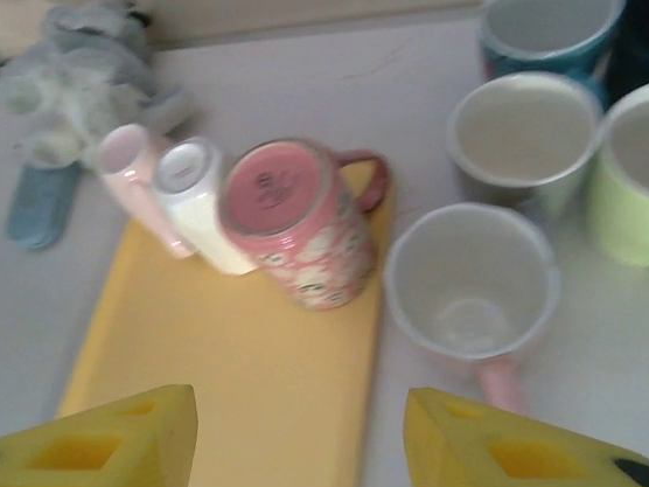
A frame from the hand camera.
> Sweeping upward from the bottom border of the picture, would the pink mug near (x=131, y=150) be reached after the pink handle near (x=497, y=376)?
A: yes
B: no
A
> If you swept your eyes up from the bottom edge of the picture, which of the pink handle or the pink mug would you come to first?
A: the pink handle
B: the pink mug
A
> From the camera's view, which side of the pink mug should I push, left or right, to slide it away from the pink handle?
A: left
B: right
B
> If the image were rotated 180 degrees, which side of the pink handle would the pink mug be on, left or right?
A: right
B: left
A
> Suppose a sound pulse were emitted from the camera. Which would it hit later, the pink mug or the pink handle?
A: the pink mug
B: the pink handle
A
